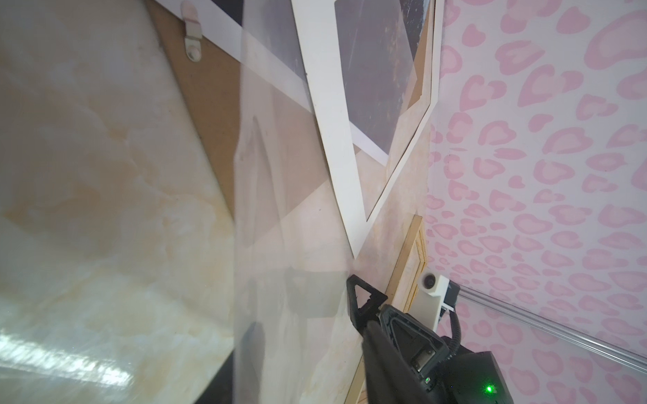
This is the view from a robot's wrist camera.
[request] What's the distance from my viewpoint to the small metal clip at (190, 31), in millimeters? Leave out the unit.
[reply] 108
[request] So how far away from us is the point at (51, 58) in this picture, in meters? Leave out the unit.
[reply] 0.077
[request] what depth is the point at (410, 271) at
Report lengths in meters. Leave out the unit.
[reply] 0.730
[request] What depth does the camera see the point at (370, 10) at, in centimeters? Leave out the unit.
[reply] 22.8
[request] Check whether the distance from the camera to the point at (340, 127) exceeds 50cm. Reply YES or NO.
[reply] NO
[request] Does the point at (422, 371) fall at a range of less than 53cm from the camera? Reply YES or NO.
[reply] YES
